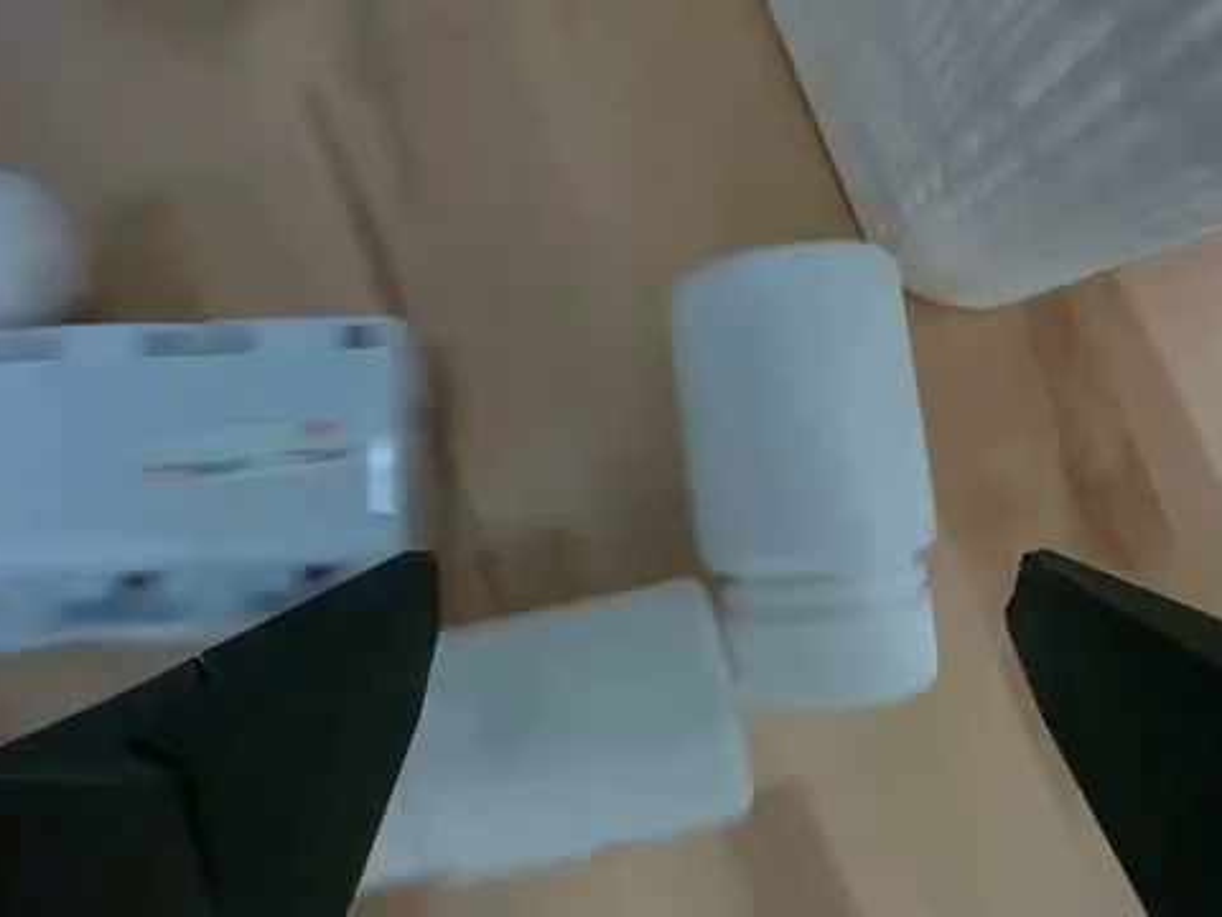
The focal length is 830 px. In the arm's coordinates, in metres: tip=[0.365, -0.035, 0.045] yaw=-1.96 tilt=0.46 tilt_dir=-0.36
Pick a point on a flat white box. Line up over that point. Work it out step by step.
Flat white box: pixel (126, 472)
Going straight down, the gripper lands at: (735, 588)
Error right in the image: about -0.100 m
Error up in the image: about 0.018 m
Image right, in the arm's axes = (cos(yaw), sin(yaw)) = (cos(-1.96), sin(-1.96)) = (-0.379, -0.925)
Image up, in the arm's axes = (-sin(yaw), cos(yaw)) = (0.925, -0.379)
Move = error right * image right + error up * image up = -0.100 * (-0.379, -0.925) + 0.018 * (0.925, -0.379) = (0.055, 0.086) m
Target = tip + move = (0.365, -0.035) + (0.055, 0.086) = (0.420, 0.051) m
Length of the move = sqrt(0.055^2 + 0.086^2) = 0.102 m
Already lined up (within 0.02 m)? 0.102 >= 0.02, so no
